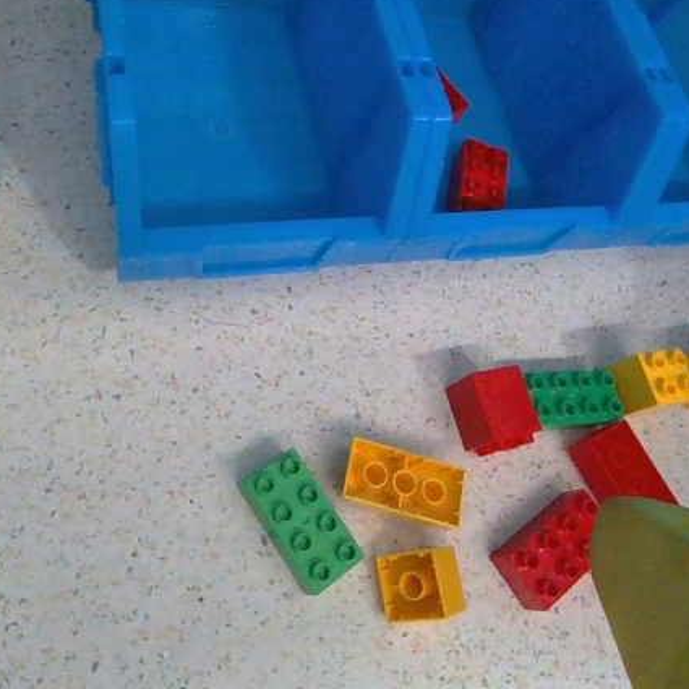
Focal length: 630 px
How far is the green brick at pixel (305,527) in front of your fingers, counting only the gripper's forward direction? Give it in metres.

0.156 m.

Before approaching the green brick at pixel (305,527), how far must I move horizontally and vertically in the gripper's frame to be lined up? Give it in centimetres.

Right 1.4 cm, down 16.6 cm.

